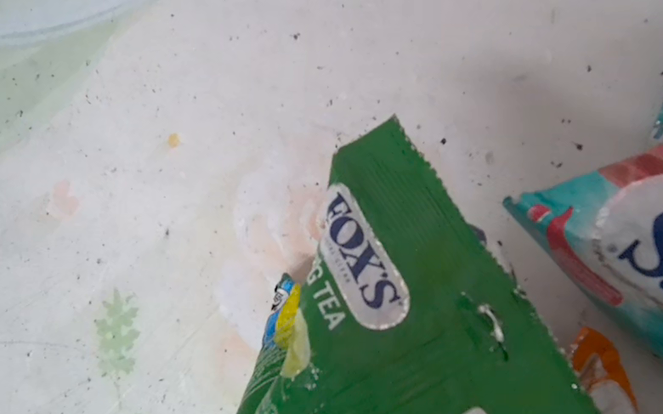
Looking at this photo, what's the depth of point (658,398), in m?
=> 0.187 metres
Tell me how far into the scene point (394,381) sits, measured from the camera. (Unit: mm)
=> 126 millimetres
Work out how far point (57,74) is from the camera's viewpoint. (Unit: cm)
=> 29.1 centimetres
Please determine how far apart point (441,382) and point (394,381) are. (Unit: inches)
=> 0.4 inches
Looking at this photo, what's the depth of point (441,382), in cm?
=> 12.7 centimetres
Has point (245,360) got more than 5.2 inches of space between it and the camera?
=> Yes
